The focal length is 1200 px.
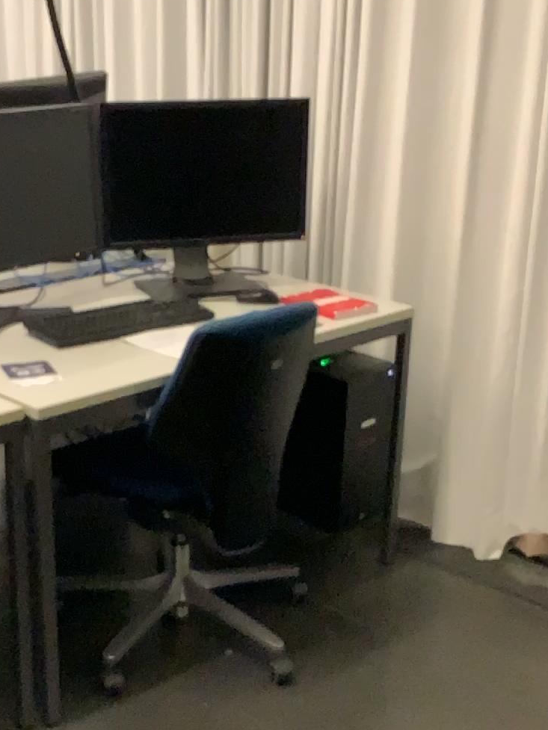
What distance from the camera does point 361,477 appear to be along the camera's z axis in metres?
3.20

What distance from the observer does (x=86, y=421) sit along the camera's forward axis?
253 centimetres

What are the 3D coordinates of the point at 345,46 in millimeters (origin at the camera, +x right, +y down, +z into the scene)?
(190, -868, 3359)

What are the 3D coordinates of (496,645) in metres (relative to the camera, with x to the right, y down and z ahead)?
(0.54, 0.68, 2.94)

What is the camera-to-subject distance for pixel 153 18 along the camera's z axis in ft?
12.8

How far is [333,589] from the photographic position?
124 inches

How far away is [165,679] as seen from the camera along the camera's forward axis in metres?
2.73

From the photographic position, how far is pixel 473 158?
316 centimetres

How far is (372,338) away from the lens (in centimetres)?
305

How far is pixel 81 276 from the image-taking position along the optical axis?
3192 millimetres

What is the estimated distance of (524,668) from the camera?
284 centimetres
